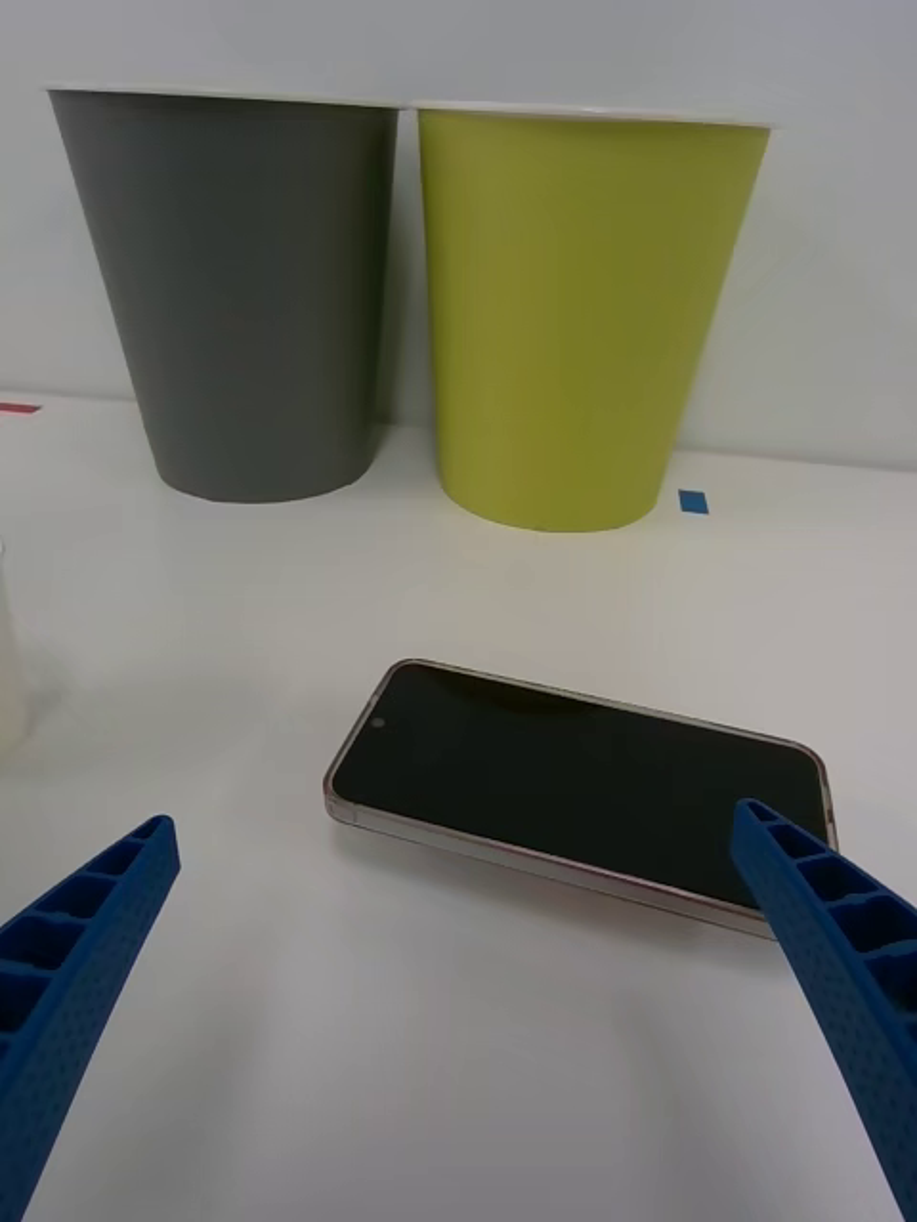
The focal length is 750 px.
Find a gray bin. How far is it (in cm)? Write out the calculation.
Location: (243, 281)
Edge pixels: (205, 497), (225, 97)
Span in the image = sqrt((225 - 205)**2 + (497 - 97)**2) = 400 px
Physical span ~ 22.9 cm
Depth = focal length * physical span / span in the image = 750 * 22.9 / 400 = 42.9 cm
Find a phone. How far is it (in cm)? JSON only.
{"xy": [581, 791], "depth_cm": 24.7}
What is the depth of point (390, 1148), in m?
0.191
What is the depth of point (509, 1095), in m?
0.203
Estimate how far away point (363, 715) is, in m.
0.272
